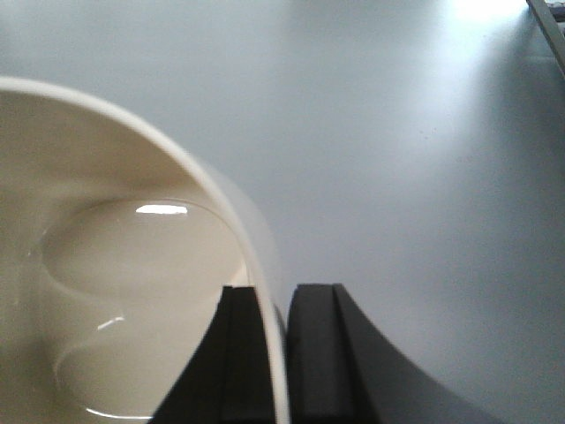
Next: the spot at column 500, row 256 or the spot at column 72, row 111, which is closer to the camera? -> the spot at column 72, row 111
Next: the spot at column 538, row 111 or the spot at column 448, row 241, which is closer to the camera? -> the spot at column 448, row 241
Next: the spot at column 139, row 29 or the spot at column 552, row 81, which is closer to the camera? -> the spot at column 552, row 81
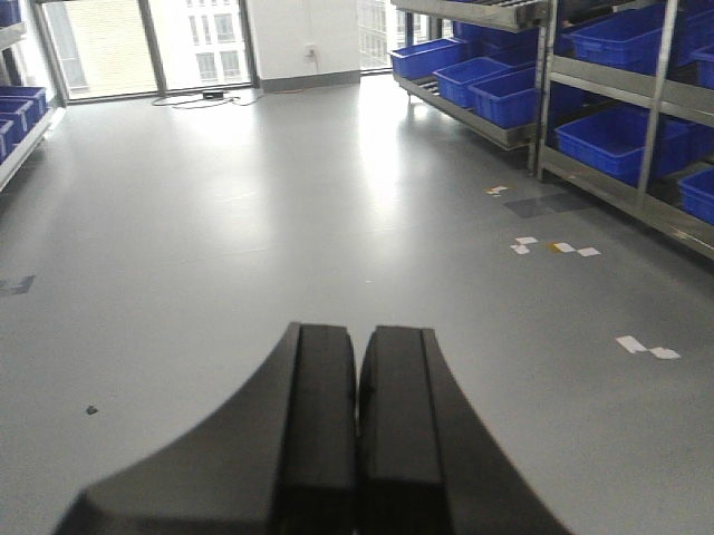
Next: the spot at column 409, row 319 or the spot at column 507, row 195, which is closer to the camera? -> the spot at column 409, row 319
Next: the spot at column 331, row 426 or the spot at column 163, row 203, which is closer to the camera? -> the spot at column 331, row 426
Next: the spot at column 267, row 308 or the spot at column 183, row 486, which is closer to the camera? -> the spot at column 183, row 486
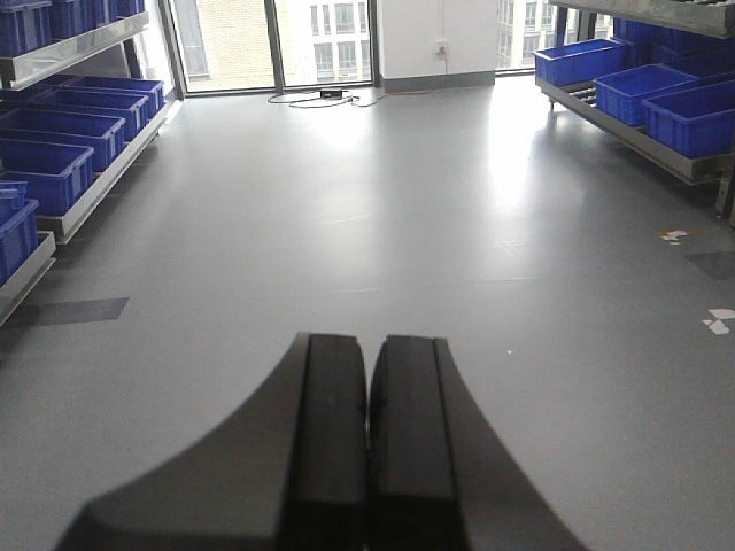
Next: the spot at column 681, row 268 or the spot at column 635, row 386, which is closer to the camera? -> the spot at column 635, row 386
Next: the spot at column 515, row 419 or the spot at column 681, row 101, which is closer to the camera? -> the spot at column 515, row 419
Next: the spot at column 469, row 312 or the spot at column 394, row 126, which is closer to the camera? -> the spot at column 469, row 312
